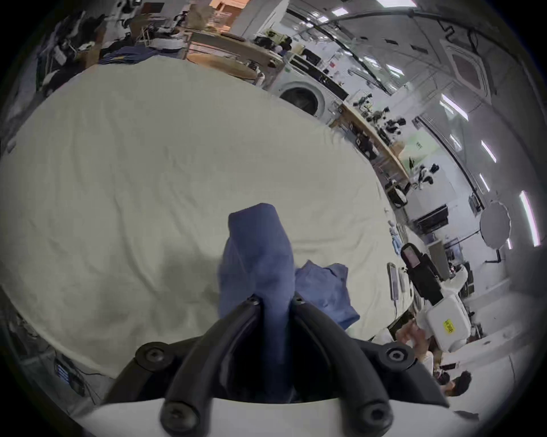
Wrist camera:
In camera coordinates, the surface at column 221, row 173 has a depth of 310 mm.
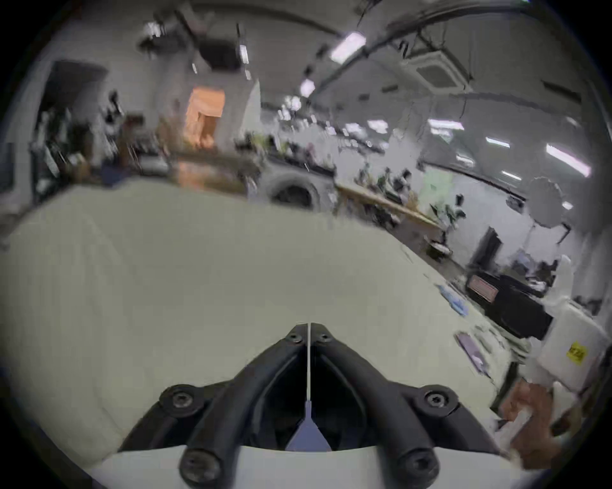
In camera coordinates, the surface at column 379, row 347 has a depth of 313 mm.
